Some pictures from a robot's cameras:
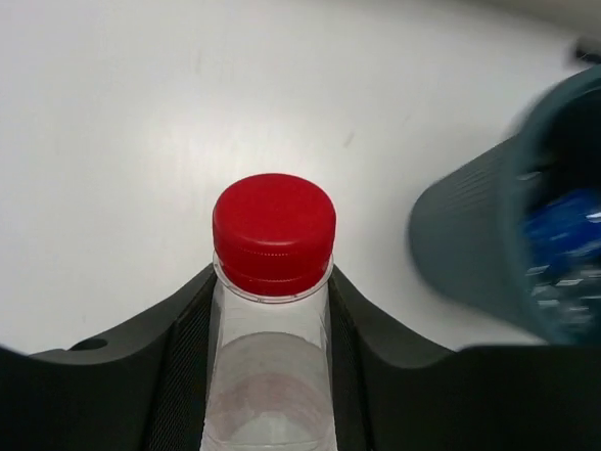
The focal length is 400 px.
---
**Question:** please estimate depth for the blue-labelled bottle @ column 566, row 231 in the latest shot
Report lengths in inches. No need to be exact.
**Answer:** 15 inches.

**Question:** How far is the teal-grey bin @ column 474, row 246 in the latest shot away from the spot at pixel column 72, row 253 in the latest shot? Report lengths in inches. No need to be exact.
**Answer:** 17 inches.

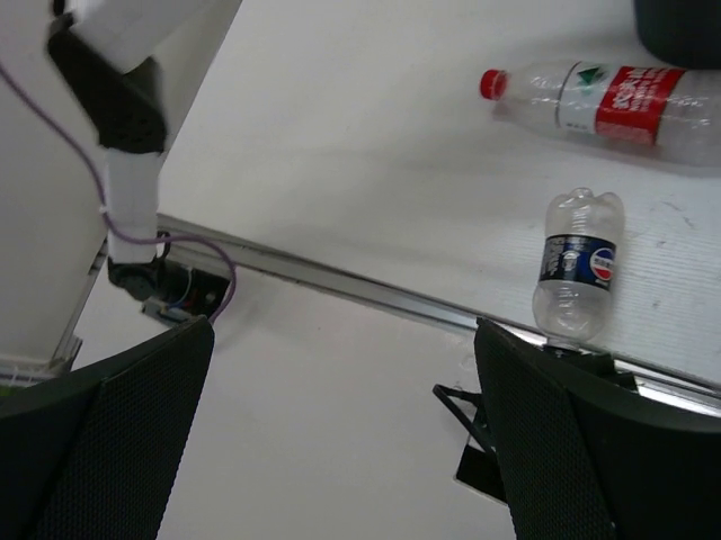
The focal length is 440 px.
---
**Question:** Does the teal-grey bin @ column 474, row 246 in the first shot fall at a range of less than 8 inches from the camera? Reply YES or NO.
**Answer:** NO.

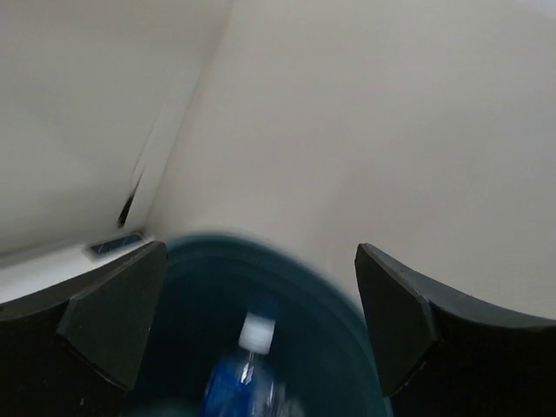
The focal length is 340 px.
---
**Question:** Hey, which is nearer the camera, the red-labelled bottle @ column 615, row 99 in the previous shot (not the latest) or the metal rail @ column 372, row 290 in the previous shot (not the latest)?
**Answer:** The red-labelled bottle.

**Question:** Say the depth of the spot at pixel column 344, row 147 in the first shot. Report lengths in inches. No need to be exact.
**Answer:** 20 inches.

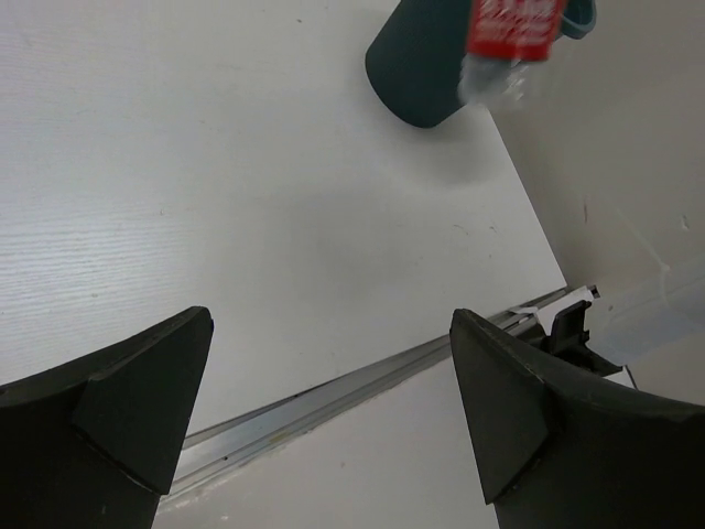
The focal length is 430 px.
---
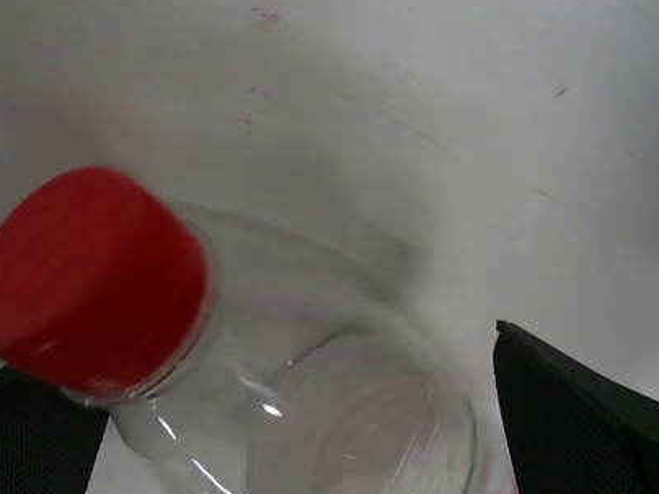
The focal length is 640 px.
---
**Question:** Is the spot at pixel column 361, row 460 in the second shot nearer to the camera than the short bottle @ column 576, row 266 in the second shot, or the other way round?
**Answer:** The short bottle @ column 576, row 266 in the second shot.

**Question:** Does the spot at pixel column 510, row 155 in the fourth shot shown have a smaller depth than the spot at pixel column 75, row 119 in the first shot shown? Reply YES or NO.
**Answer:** NO.

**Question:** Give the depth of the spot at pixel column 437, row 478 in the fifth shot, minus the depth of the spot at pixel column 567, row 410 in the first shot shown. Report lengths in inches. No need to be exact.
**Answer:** 5 inches.

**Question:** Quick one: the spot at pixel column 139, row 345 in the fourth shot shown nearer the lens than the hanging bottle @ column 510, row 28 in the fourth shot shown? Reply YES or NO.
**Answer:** YES.

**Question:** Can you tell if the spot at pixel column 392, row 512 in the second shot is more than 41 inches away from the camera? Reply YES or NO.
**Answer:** NO.

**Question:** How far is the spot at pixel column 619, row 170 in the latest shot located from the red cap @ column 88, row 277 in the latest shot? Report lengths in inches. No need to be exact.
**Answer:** 6 inches.

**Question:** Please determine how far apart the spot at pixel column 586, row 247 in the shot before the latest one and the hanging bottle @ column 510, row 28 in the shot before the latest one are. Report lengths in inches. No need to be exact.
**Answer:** 24 inches.

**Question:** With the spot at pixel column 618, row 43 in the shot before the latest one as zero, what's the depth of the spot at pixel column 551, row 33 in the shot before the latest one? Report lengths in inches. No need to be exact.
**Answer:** -15 inches.

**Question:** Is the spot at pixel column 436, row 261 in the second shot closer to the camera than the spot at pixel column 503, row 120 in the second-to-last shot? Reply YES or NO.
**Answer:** YES.

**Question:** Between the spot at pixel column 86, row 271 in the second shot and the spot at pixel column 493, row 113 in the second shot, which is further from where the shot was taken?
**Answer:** The spot at pixel column 86, row 271 in the second shot.

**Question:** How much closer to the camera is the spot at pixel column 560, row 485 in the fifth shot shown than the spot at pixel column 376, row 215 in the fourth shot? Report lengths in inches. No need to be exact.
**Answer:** 18 inches.

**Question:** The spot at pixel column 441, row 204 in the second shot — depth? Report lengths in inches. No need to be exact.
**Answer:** 20 inches.

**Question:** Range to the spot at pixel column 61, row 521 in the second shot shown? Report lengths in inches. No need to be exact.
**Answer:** 3 inches.

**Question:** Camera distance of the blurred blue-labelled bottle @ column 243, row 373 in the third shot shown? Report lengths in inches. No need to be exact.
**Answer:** 12 inches.

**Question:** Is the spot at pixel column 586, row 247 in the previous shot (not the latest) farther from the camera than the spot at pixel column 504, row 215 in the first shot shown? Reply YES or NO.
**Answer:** YES.

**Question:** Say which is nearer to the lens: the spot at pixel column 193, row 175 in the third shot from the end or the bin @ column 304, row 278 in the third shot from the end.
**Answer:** The bin @ column 304, row 278 in the third shot from the end.

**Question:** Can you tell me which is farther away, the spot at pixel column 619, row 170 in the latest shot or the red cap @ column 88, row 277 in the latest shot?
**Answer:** The spot at pixel column 619, row 170 in the latest shot.

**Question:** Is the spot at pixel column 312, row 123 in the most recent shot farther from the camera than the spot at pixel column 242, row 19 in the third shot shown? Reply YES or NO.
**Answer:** NO.

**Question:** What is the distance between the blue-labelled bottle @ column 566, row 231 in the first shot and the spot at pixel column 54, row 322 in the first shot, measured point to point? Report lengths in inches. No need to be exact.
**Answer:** 21 inches.

